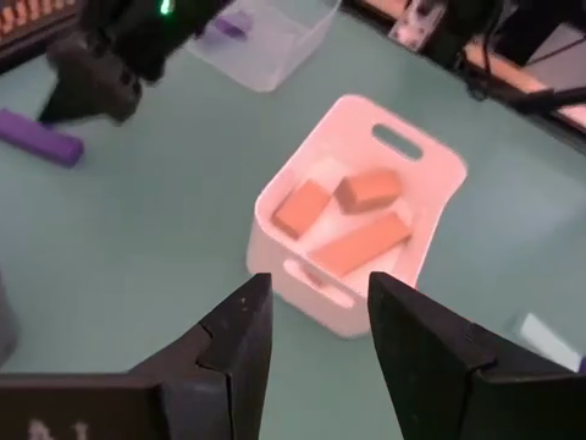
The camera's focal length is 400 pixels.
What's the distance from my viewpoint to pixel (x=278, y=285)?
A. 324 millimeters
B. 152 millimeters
A
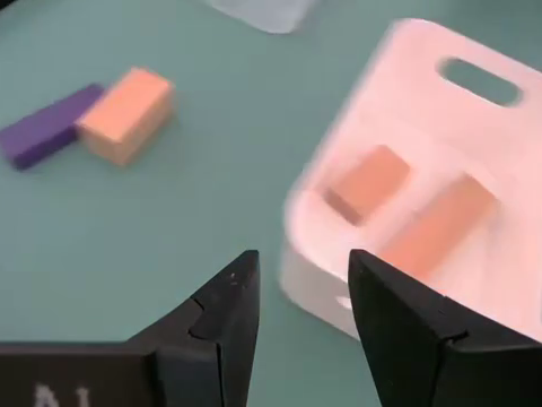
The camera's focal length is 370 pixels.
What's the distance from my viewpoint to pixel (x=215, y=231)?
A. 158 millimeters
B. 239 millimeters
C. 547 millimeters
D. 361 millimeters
B
